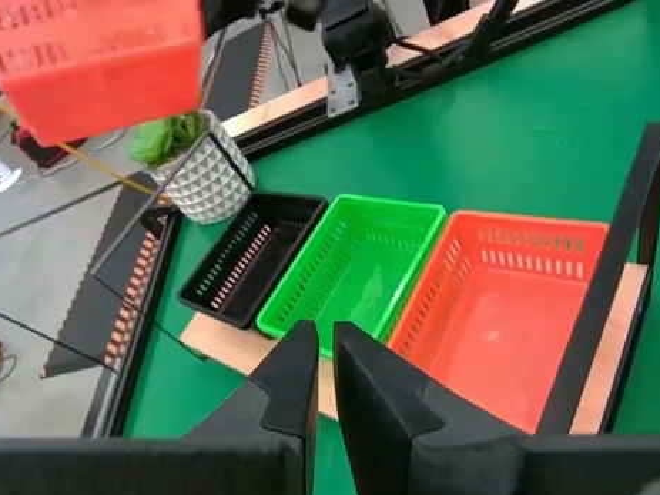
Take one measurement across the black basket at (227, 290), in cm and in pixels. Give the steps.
Physical size: about 16.0 cm
Edges: (211, 314), (288, 194)
Size in the image = sqrt((288 - 211)^2 + (314 - 194)^2) = 143 px
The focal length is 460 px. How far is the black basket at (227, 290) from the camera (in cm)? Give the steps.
Distance = focal length * physical size / size in the image = 460 * 16.0 / 143 = 51.5 cm
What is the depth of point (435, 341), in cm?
37.9
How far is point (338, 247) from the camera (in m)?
0.460
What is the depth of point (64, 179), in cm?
396.9
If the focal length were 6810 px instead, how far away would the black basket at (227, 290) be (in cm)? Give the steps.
Distance = focal length * physical size / size in the image = 6810 * 16.0 / 143 = 762.0 cm
